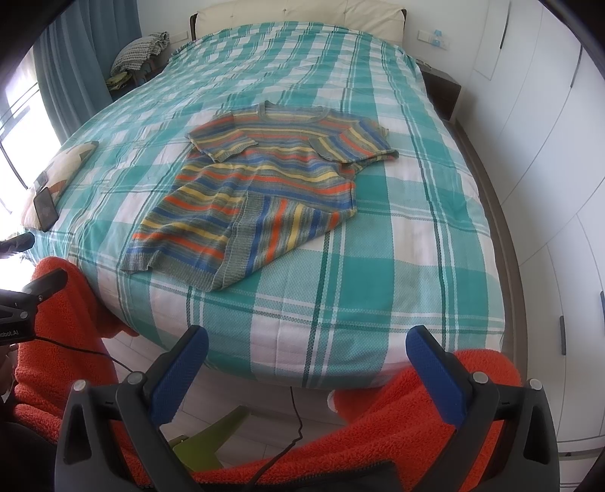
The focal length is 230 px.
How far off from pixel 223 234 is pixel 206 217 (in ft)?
0.130

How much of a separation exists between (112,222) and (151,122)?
0.453 meters

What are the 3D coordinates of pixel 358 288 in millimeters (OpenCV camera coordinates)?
(68, 36, 293)

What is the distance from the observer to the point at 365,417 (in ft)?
0.670

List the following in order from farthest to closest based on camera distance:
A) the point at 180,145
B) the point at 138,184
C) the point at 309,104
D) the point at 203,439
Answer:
1. the point at 309,104
2. the point at 180,145
3. the point at 138,184
4. the point at 203,439

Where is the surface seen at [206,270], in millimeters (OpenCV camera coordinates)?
(-137, 13, 300)

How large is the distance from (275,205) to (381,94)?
59.8cm

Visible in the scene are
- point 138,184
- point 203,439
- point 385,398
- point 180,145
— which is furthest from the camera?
point 180,145

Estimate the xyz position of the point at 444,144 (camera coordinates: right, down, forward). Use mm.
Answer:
(344, -286, 446)

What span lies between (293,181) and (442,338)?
337 mm

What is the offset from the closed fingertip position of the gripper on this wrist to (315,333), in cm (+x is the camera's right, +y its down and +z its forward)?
(1.2, 5.3, 14.7)

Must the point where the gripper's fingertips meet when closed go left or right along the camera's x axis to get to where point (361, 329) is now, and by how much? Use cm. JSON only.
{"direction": "right", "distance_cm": 6.9}

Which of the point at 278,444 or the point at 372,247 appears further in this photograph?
the point at 278,444

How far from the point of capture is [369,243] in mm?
321

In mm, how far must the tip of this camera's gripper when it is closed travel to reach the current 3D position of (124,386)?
100

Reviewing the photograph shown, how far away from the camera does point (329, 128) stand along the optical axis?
464mm

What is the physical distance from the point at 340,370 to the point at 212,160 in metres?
0.444

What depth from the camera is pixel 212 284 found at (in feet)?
0.957

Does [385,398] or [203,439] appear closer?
[385,398]

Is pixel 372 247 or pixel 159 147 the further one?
pixel 159 147

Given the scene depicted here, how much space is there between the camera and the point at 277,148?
428mm

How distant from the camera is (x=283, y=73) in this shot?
2.455 feet

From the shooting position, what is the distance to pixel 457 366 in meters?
0.071

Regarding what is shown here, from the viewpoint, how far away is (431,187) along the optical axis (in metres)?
0.375

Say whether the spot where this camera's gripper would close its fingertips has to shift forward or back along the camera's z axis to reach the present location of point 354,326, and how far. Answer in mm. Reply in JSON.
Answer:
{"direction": "forward", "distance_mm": 147}

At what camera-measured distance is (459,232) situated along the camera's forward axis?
327 mm

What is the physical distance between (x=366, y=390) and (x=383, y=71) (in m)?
1.274
